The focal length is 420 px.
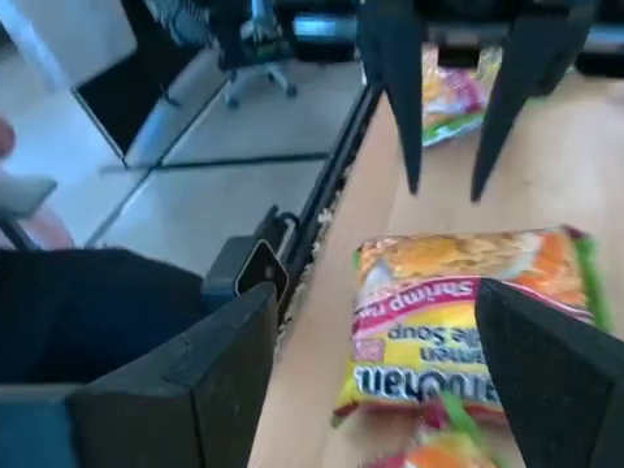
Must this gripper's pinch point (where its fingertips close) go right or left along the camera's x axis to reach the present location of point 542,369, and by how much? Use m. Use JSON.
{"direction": "right", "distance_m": 0.026}

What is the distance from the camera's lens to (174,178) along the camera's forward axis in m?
2.166

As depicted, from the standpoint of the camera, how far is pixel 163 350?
7.2 centimetres

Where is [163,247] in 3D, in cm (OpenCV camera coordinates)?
(-61.0, 5.6, 178.7)

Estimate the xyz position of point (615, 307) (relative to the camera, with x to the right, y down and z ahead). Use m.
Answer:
(0.159, 0.039, 0.213)

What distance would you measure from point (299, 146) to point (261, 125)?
374mm

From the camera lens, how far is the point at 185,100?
9.461ft

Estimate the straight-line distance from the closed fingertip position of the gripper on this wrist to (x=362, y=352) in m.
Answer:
0.105

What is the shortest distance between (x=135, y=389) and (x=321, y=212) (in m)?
0.289

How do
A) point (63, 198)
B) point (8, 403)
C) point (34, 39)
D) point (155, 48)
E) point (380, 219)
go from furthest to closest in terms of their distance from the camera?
1. point (155, 48)
2. point (63, 198)
3. point (34, 39)
4. point (380, 219)
5. point (8, 403)

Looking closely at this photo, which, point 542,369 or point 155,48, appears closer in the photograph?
point 542,369

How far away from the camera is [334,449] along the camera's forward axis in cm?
21.3

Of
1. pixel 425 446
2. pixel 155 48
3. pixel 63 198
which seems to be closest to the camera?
pixel 425 446

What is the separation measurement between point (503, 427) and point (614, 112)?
266mm

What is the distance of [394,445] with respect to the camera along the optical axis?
0.204 meters

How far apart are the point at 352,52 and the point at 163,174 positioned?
218.3 centimetres

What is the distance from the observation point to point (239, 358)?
0.080 meters

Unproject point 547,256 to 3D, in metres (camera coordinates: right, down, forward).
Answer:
(0.120, 0.012, 0.209)

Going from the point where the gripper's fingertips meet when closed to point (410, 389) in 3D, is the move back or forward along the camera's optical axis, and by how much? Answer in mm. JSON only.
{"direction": "forward", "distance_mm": 79}

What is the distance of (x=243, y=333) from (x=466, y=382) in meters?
0.137

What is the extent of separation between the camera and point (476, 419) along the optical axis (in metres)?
0.183

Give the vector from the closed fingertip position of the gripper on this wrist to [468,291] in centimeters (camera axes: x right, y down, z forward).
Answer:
(6.0, 1.0, 9.7)

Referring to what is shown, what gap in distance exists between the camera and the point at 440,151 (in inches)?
13.88

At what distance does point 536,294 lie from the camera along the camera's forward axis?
19.5 centimetres

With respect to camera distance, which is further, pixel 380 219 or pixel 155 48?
pixel 155 48

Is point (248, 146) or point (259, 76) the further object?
point (259, 76)

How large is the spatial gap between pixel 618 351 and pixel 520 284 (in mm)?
143
